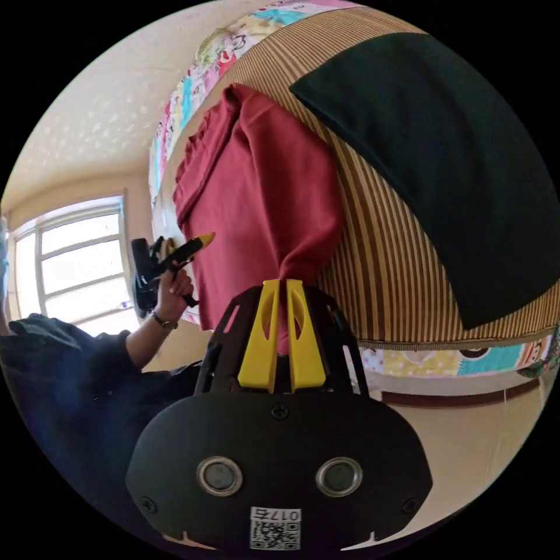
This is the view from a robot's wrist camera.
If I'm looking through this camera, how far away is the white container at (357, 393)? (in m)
Not in this picture

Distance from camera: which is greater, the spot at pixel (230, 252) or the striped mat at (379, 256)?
The spot at pixel (230, 252)

